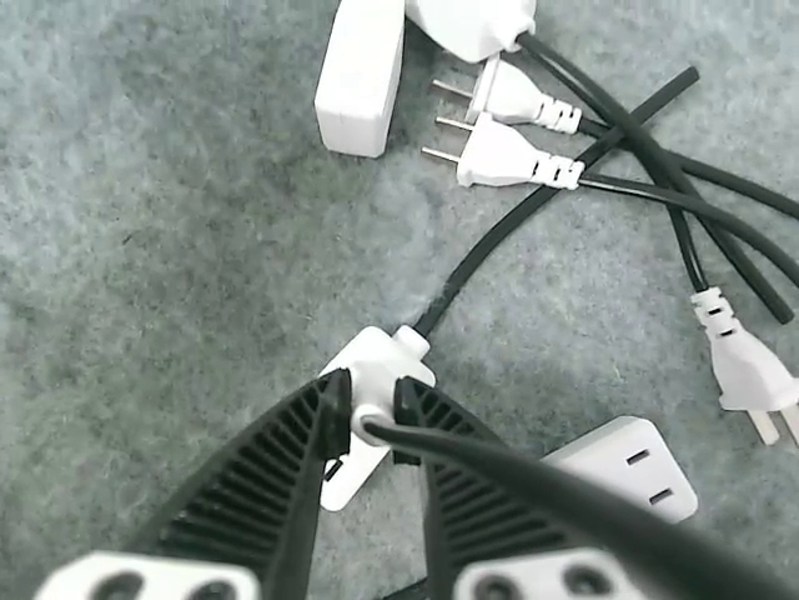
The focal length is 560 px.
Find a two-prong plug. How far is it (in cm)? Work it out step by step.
Location: (497, 159)
Endpoints: (490, 185), (517, 132)
Apparent span = √((517 − 490)² + (185 − 132)²) = 59 px
True span ≈ 1.9 cm
Distance from the camera = focal length × true span ÷ apparent span = 560 × 1.9 ÷ 59 = 18.0 cm
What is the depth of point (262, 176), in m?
0.19
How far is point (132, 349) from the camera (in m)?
0.18
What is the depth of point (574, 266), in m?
0.19
